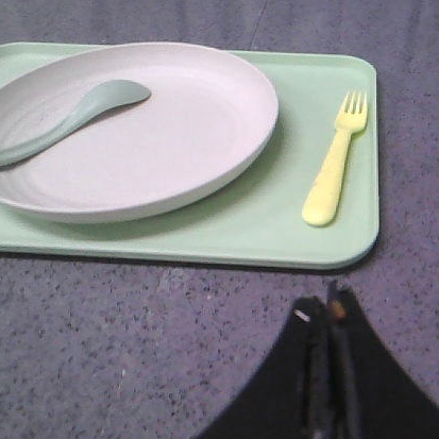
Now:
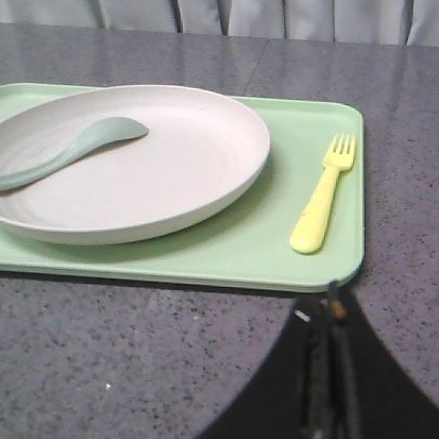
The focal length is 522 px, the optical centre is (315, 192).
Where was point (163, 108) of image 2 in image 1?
[166, 67]
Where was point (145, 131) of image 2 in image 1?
[148, 94]
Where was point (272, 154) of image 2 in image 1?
[281, 115]
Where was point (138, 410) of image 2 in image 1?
[155, 396]
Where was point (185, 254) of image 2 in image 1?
[195, 229]
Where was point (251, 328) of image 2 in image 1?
[265, 308]
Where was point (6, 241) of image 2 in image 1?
[13, 221]
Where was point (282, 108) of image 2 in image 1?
[291, 62]
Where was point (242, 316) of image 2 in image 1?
[256, 294]
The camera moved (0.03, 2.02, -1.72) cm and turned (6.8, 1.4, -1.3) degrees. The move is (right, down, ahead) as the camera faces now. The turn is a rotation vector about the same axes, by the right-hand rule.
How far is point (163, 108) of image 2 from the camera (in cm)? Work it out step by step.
In image 1: (166, 67)
Lens distortion: small
With the camera's turn undone = (166, 67) rotated by (-6.8, -1.4, 1.3) degrees = (158, 127)
Disparity in y = 127 − 108 = 19 px
Pixels from centre = 127 − 192 = -65 px
Depth = (focal length × move down − pixels from centre × move ahead) / disparity = (522 × 2.02 − (-65) × (-1.72)) / 19 = (1054.44 − 111.8) / 19 = 942.64 / 19 = 49.6 cm
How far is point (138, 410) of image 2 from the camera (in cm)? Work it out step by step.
In image 1: (155, 396)
Lens distortion: small
With the camera's turn undone = (155, 396) rotated by (-6.8, -1.4, 1.3) degrees = (126, 469)
Disparity in y = 469 − 410 = 59 px
Pixels from centre = 469 − 192 = 277 px
Depth = (focal length × move down − pixels from centre × move ahead) / disparity = (522 × 2.02 − 277 × (-1.72)) / 59 = (1054.44 − (-476.44)) / 59 = 1530.88 / 59 = 25.9 cm
